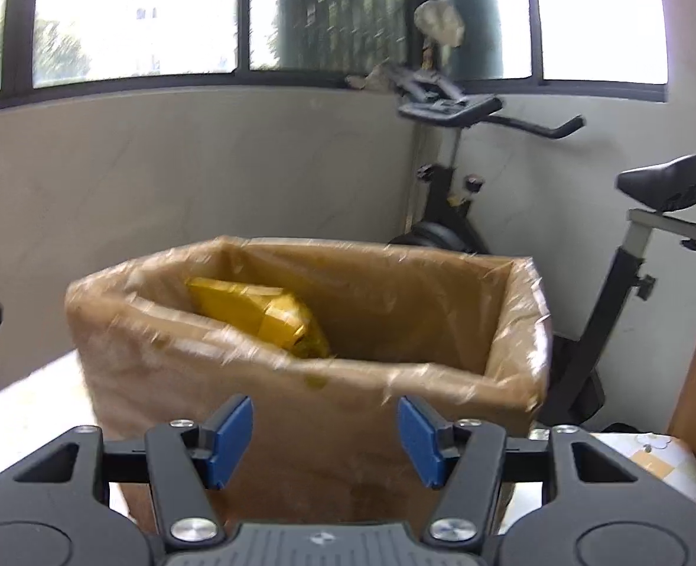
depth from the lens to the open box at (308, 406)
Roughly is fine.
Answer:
7 in
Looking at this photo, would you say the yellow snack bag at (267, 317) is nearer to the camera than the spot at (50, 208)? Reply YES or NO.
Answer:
YES
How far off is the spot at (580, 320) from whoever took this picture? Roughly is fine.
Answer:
46 in
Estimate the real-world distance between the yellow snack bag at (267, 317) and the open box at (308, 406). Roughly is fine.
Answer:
6 in
